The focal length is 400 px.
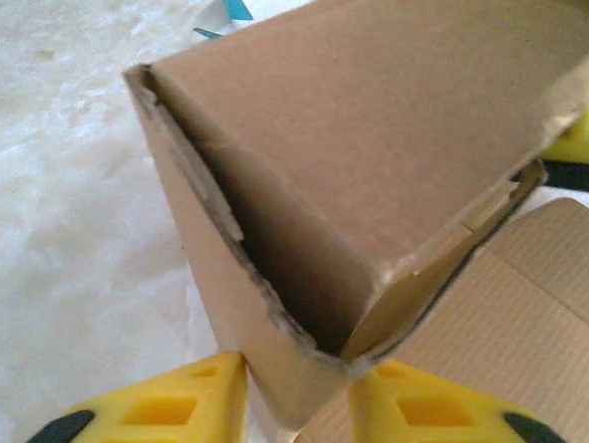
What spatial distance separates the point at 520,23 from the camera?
7.2 cm

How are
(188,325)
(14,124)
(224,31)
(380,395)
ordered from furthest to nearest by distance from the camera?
(224,31) > (14,124) > (188,325) > (380,395)

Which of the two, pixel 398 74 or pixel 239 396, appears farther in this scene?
pixel 239 396

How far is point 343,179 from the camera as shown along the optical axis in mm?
48

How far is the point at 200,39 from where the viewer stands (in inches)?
12.68

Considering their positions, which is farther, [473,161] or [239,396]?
[239,396]

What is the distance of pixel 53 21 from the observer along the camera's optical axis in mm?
327

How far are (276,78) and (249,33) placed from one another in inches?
0.48

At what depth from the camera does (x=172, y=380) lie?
0.075 metres

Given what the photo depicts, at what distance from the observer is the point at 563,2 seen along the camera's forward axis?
7.6 cm

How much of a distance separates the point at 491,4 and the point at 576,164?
0.123 ft

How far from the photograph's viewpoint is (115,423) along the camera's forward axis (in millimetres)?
60

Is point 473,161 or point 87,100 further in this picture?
point 87,100

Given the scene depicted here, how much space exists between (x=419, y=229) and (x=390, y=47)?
0.036 m

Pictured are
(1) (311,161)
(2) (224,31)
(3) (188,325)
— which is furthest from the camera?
(2) (224,31)

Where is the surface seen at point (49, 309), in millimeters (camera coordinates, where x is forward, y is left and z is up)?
(192, 121, -43)

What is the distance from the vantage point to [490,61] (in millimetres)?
65

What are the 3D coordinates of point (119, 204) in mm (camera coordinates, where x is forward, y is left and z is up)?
(229, 101, 10)

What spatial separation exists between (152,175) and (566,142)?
215 millimetres

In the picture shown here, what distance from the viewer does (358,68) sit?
0.061 meters

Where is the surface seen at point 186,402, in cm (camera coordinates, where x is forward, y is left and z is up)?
(7.0, 2.0, -3.3)

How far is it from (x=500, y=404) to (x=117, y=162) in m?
0.241
